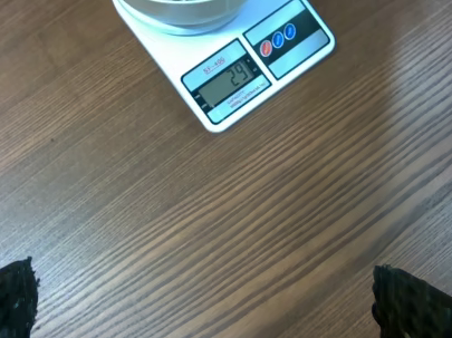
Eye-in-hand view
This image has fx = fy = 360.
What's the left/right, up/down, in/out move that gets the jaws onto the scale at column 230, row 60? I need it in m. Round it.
Move the gripper 0.02 m right, 0.00 m up and 0.27 m forward.

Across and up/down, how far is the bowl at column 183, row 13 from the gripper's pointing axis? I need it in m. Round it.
Aligning the claw with the bowl at column 183, row 13 in gripper coordinates takes 0.02 m left and 0.05 m up.

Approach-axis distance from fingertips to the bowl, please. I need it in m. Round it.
It's 0.22 m.

